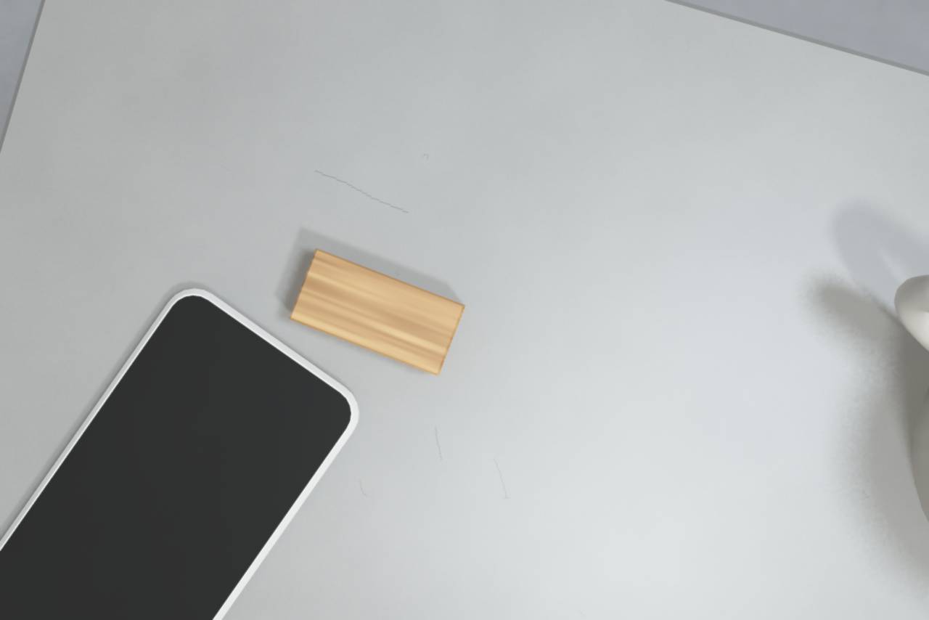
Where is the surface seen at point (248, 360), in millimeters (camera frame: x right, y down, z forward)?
(-65, 15, 368)

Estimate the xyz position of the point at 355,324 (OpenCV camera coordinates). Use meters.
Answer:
(-0.032, 0.004, 0.356)

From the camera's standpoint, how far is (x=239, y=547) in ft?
1.204

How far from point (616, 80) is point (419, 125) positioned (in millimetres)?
62

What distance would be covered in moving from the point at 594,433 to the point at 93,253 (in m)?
0.163

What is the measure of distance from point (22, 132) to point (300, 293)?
0.341ft

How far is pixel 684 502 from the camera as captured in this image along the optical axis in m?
0.375

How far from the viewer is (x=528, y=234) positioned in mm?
377

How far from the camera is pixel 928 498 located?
0.366 m

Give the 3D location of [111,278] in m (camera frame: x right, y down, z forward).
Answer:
(-0.109, -0.010, 0.376)

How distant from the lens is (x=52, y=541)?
367mm

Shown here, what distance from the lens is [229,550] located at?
0.367 metres

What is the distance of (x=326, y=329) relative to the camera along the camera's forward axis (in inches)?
14.01

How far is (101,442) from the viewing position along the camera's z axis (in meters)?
0.367

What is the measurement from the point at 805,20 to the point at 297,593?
1.017 m

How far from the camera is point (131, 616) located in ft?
1.203

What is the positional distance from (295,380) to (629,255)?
109mm

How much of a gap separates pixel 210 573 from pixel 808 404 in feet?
0.620
